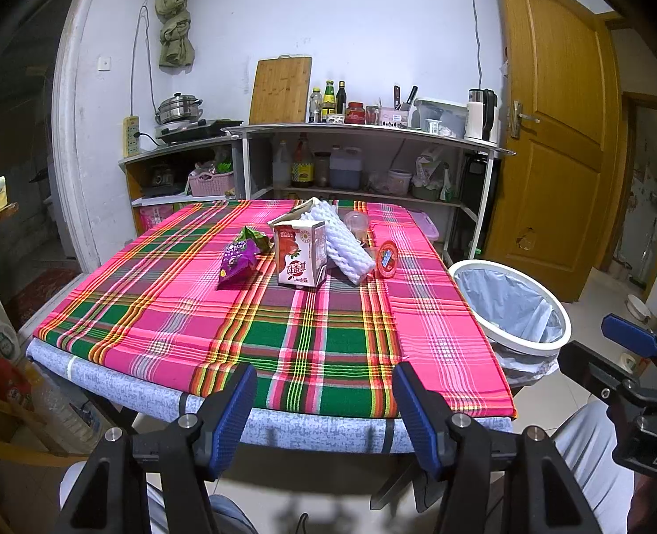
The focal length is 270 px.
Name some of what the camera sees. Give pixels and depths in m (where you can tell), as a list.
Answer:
- worktop (162,305): 0.280 m
- clear plastic cup (355,223)
- white foam net sleeve (340,242)
- small red-lidded cup (387,260): 0.341 m
- purple snack wrapper (237,263): 0.306 m
- upright drink carton (300,254): 0.305 m

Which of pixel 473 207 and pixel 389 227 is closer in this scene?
pixel 389 227

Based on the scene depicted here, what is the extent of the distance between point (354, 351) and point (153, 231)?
1.715 feet

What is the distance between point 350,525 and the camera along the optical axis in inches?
15.51

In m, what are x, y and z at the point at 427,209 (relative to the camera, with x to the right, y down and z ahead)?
(0.560, -0.334, 1.454)

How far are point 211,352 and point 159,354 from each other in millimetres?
56

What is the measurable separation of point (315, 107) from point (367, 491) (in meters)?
1.597

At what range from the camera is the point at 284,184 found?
1363 millimetres

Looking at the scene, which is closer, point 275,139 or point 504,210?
point 504,210

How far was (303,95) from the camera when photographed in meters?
1.235

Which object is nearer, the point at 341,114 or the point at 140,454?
the point at 140,454

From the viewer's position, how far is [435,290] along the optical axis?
0.325m

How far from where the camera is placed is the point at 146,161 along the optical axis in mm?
1169

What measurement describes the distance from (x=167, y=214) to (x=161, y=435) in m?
1.481

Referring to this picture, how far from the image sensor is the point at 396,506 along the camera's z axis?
43.0 centimetres

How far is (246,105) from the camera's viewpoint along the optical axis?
4.351 feet

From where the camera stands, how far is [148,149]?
121.6 centimetres

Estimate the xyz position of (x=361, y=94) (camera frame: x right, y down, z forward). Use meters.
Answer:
(0.175, -0.926, 1.235)
